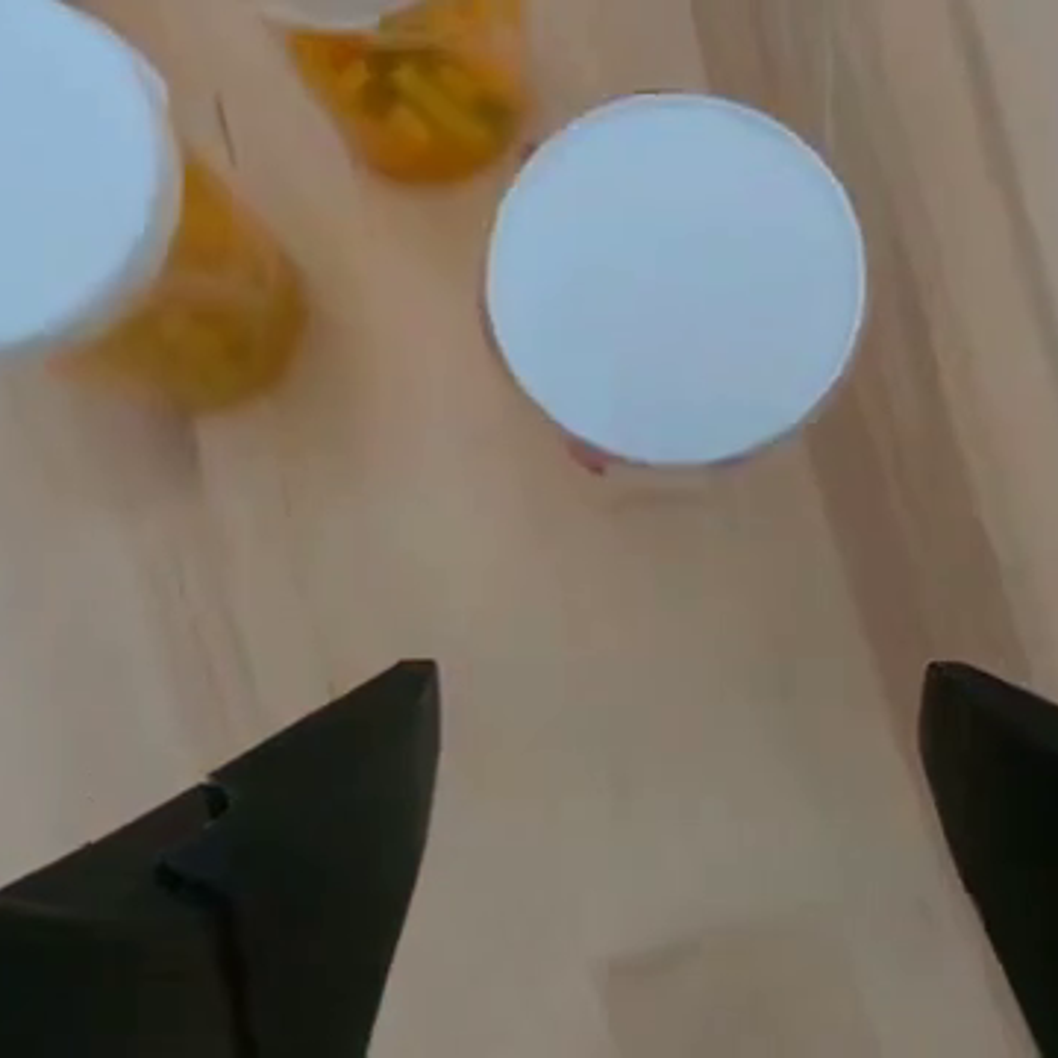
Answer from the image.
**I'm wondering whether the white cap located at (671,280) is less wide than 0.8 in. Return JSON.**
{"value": false}

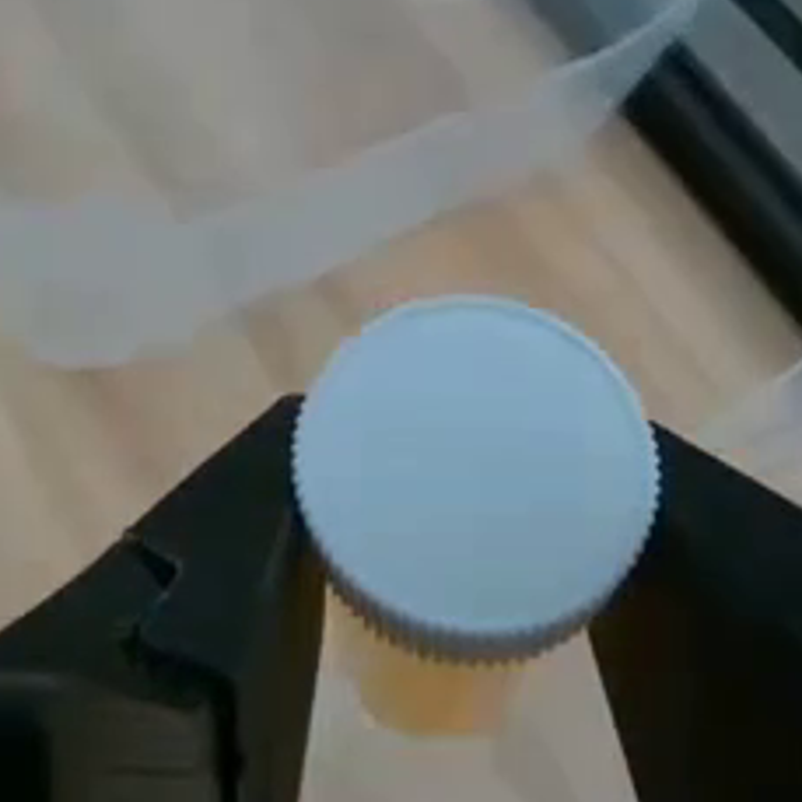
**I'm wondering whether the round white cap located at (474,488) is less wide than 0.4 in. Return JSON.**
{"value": false}

